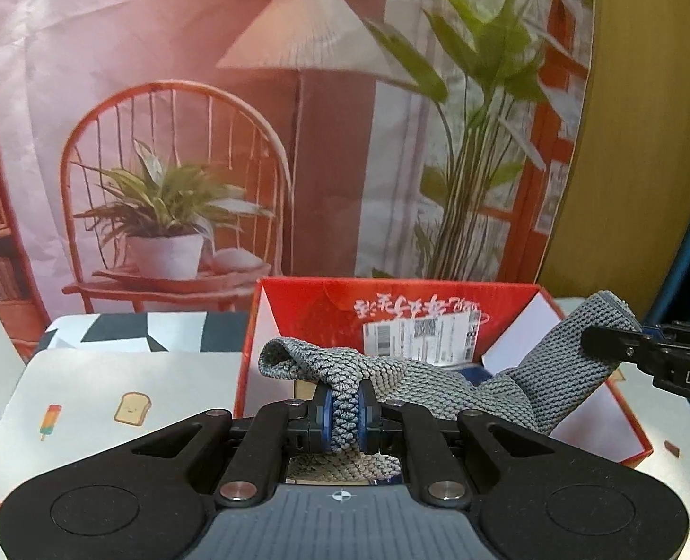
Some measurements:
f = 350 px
In this picture, how far from the camera is the surface at column 332, row 113?
Answer: about 466 millimetres
I want to know how far the surface at column 471, row 219 is from the surface at column 544, row 210.
Answer: about 159 millimetres
Could you check if the surface at column 153, row 157 is closer to the camera than 1000 millimetres? (Y/N)
Answer: Y
Where along the depth axis is the surface at column 544, row 210, counting from the camera?
Answer: about 590 millimetres
Give me the depth of the surface at column 471, row 219.
Answer: about 588 millimetres
I'd like the distance from the camera to the surface at column 499, row 166.
Answer: about 536 millimetres
So how far is the surface at column 332, row 113 from the surface at column 153, row 157?
Answer: about 273 millimetres
Hey, which is nearer the camera, the surface at column 617, row 356 or the surface at column 499, row 80?
Answer: the surface at column 617, row 356
